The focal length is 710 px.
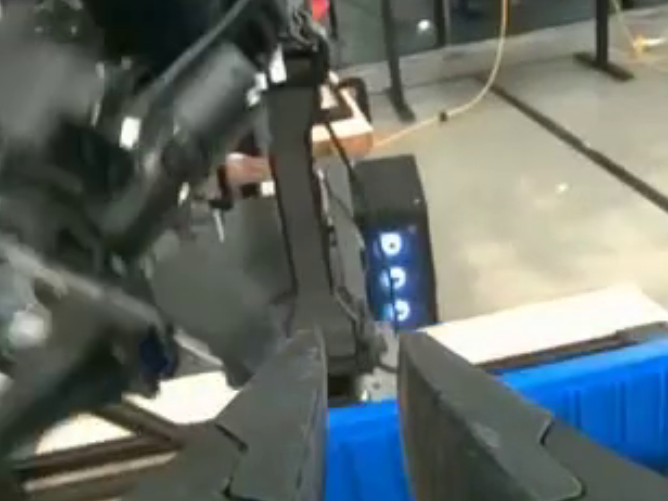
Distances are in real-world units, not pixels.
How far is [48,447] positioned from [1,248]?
2.072ft

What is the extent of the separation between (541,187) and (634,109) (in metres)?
1.15

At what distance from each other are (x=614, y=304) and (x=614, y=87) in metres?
3.96

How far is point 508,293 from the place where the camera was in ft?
8.49

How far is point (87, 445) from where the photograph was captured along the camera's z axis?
79.4 centimetres

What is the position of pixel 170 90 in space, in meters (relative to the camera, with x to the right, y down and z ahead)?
(-0.064, -0.063, 0.272)

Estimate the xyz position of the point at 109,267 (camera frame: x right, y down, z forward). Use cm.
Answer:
(-8.1, 0.6, 25.3)

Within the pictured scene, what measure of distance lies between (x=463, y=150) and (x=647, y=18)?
7.260 ft

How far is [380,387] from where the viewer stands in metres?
0.73

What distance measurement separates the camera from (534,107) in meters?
4.35

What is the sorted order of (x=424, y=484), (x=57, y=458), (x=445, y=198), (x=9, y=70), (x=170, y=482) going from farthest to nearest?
(x=445, y=198) > (x=57, y=458) > (x=9, y=70) > (x=424, y=484) > (x=170, y=482)

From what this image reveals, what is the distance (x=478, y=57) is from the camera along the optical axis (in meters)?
5.18

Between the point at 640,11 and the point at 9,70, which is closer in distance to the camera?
the point at 9,70

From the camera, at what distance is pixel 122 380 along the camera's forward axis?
0.25m

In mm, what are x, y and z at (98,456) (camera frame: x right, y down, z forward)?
(-263, 229, 781)

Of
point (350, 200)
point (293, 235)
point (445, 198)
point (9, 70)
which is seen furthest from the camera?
point (445, 198)

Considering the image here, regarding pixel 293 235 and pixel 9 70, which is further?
pixel 293 235

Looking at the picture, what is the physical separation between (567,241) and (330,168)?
1352 millimetres

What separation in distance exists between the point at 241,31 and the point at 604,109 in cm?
421.1

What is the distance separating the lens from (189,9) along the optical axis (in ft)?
0.89

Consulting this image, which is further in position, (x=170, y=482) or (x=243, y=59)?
(x=243, y=59)

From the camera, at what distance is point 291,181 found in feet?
2.07

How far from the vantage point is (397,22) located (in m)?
5.09
